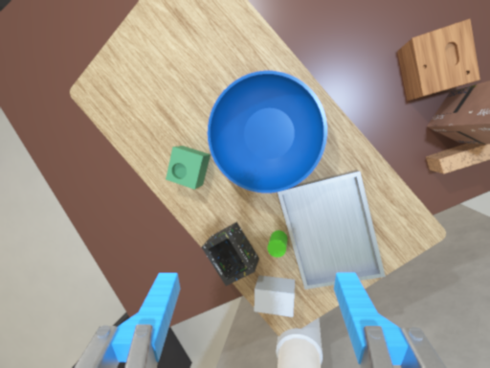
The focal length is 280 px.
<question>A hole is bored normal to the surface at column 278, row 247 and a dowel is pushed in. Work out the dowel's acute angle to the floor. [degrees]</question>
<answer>about 89 deg</answer>
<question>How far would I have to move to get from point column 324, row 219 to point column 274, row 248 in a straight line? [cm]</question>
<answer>about 10.6 centimetres</answer>
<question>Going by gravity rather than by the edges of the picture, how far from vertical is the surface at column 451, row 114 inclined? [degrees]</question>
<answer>about 0 deg</answer>
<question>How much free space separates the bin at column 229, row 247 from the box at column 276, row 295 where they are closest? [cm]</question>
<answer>about 3.0 centimetres</answer>
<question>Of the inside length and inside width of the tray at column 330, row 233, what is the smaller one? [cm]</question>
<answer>about 12.7 centimetres</answer>
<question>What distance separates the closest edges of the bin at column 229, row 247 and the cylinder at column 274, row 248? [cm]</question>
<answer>about 3.9 centimetres</answer>
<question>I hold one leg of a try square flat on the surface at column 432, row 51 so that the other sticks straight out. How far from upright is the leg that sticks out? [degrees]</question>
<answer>about 0 deg</answer>
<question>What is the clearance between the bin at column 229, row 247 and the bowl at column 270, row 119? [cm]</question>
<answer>about 8.3 centimetres</answer>
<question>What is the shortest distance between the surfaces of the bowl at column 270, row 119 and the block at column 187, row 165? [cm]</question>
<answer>about 2.3 centimetres</answer>
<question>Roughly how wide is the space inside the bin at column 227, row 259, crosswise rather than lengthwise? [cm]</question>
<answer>about 4.6 centimetres</answer>
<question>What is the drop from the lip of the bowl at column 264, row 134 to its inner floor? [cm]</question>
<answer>about 5.7 centimetres</answer>
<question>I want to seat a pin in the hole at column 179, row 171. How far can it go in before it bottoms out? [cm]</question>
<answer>about 1.1 centimetres</answer>
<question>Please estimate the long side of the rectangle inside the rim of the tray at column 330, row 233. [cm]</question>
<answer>about 17.6 centimetres</answer>
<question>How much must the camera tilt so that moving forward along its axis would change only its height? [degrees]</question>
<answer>about 15 deg</answer>
